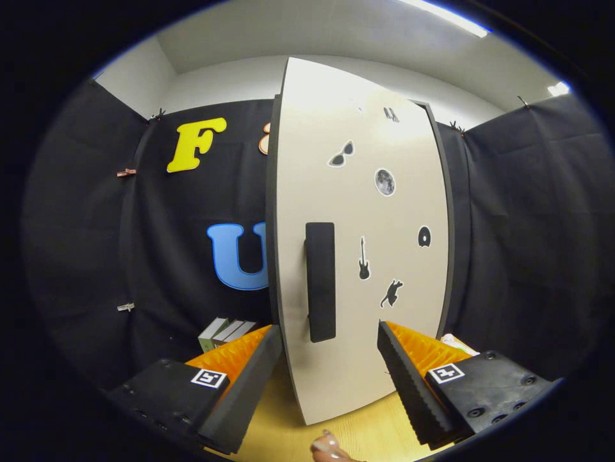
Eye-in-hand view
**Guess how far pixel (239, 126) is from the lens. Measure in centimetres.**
about 80.4 centimetres

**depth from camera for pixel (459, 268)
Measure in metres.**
about 0.918 metres

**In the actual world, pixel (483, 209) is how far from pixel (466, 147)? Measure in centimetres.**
about 48.2 centimetres

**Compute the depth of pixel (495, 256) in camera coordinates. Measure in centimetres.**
about 80.1 centimetres

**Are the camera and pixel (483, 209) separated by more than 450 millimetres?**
yes

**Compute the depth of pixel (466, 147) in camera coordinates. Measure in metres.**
about 0.950 metres

